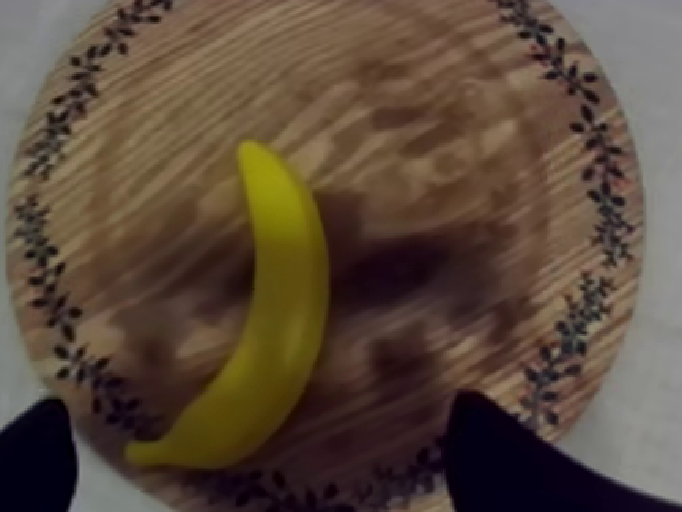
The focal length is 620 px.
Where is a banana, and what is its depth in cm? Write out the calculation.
Pixel: (265, 325)
Edges: (197, 468), (303, 185)
Size in pixels = sqrt((303 - 197)^2 + (468 - 185)^2) = 302 px
Real size: about 12.1 cm
Depth = focal length * real size / size in pixels = 620 * 12.1 / 302 = 24.8 cm
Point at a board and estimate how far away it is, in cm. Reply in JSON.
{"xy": [448, 175], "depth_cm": 26.5}
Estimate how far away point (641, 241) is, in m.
0.24
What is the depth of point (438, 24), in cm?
27.3
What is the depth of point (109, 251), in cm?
27.7
